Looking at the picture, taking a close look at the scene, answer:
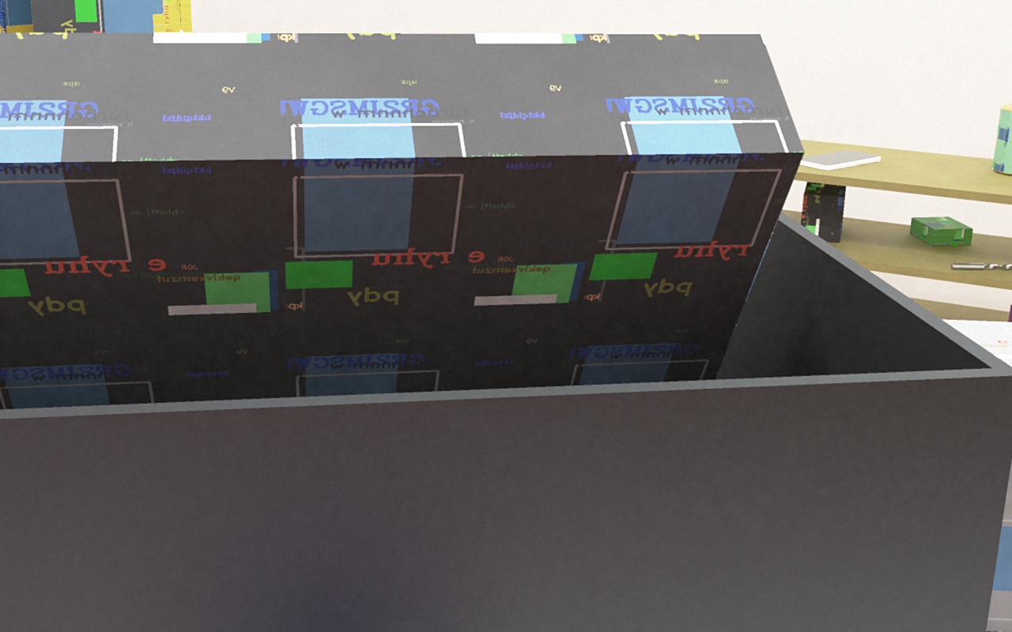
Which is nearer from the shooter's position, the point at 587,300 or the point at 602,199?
the point at 602,199

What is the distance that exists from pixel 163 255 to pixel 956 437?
0.813 feet

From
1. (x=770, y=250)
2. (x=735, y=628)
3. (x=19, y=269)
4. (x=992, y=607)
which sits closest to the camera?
(x=735, y=628)

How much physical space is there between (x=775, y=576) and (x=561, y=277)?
0.14 meters

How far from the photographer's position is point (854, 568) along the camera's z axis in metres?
0.39

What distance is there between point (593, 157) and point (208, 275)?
0.432 feet

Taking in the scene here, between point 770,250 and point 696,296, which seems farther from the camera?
point 770,250

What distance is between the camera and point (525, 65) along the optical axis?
44.8 cm

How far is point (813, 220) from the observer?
2326 mm

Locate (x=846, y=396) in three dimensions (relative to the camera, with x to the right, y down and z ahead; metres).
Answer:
(0.092, 0.022, 0.370)

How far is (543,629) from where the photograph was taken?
1.238ft

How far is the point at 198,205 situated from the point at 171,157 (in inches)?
0.82

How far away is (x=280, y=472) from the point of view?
35.0 centimetres

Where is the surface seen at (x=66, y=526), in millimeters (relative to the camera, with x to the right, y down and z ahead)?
(-111, 53, 345)

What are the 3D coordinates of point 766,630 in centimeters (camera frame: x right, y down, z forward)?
(7.4, 9.0, 39.0)

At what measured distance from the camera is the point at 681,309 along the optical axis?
49.6 centimetres

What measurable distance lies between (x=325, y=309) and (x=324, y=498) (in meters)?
0.13

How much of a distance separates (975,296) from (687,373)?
271.7 centimetres

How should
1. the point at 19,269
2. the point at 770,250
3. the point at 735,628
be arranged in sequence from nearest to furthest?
the point at 735,628 < the point at 19,269 < the point at 770,250

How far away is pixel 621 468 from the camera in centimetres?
36.6

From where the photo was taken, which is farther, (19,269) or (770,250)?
(770,250)

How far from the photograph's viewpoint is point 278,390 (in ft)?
1.65

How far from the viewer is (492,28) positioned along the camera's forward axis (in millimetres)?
3389
